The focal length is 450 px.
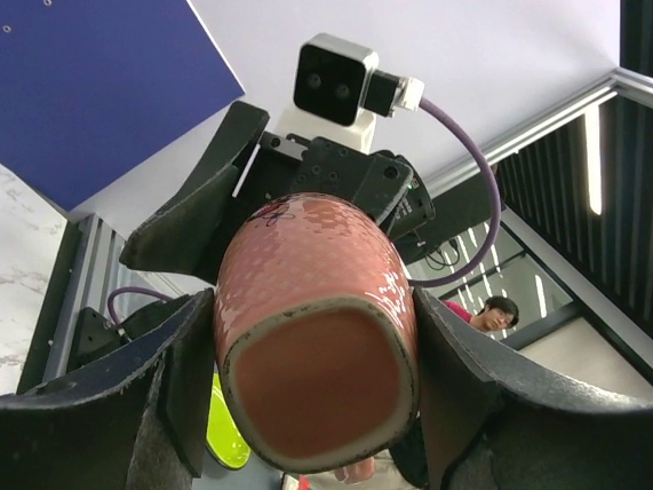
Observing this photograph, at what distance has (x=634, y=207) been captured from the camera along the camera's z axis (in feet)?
9.619

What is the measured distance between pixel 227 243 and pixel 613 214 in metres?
3.591

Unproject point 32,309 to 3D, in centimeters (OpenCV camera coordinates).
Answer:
(-32.4, 7.1, 48.8)

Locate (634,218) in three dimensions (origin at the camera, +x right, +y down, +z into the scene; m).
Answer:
(2.062, -0.180, 2.983)

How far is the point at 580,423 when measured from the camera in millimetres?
47

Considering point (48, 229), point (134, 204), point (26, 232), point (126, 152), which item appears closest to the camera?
point (26, 232)

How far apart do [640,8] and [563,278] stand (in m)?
2.408

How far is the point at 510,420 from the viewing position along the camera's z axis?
0.062 metres

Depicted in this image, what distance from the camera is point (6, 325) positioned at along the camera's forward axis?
0.445 metres

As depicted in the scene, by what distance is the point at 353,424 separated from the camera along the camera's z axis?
104mm

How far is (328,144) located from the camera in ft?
0.819

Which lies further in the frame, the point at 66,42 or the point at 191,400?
the point at 66,42

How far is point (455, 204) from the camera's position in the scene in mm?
1034

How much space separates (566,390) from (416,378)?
1.70 inches

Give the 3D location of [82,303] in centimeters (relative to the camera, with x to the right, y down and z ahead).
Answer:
(-31.4, 7.6, 57.2)

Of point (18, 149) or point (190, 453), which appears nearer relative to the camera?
point (190, 453)

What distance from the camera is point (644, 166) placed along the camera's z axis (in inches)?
105.33

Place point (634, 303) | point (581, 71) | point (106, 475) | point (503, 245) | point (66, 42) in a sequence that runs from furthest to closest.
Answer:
1. point (503, 245)
2. point (634, 303)
3. point (581, 71)
4. point (66, 42)
5. point (106, 475)

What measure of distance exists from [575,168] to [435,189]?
296.5 cm

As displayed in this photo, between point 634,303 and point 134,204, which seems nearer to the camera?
point 134,204

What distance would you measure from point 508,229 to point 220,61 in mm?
4322

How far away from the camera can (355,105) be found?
260mm

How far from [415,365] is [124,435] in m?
0.063
